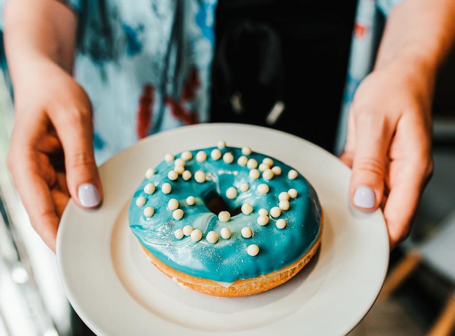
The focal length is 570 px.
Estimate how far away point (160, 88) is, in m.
0.387
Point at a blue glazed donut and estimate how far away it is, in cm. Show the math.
Location: (201, 217)
Edge pixels: (128, 214), (320, 221)
Apparent size = sqrt((320 - 128)^2 + (221 - 214)^2) = 192 px
True size: about 9.3 cm
Distance from the camera = focal length * true size / apparent size = 570 * 9.3 / 192 = 27.6 cm
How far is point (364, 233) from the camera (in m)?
0.285
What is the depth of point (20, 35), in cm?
32.8
